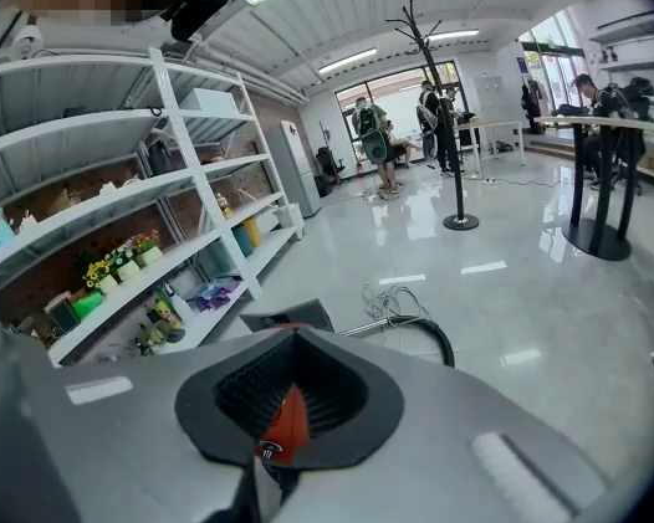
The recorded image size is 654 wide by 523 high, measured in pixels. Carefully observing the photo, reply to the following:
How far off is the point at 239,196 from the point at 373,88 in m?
4.52

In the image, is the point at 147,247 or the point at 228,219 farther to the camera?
the point at 228,219

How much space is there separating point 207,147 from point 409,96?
488.4 cm

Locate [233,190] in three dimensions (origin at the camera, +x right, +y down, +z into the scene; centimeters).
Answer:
(-108.0, -82.4, 191.5)

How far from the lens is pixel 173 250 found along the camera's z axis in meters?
0.94

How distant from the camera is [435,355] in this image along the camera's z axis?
64.0 centimetres

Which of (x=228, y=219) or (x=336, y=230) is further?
(x=336, y=230)

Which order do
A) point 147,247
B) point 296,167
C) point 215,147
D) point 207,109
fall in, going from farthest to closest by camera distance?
point 296,167 > point 215,147 > point 207,109 > point 147,247

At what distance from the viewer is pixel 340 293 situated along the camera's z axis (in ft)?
3.65

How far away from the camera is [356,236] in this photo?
1.74 meters

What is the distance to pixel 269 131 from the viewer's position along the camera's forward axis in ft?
7.04

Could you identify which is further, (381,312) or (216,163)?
(216,163)

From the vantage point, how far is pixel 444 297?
857 millimetres

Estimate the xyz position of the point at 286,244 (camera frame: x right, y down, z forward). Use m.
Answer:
(-0.461, -0.198, 2.110)

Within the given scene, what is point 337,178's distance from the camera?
446.1cm

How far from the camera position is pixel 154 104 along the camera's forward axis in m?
0.87

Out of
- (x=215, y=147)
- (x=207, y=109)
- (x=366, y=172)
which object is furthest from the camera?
(x=366, y=172)

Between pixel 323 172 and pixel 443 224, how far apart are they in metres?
3.93

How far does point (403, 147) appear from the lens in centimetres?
376.7

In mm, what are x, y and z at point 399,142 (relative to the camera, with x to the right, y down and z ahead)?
(1704, -2609, 3677)

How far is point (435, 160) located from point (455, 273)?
3037 mm

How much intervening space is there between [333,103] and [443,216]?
14.209 ft

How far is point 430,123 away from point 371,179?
195.3 centimetres
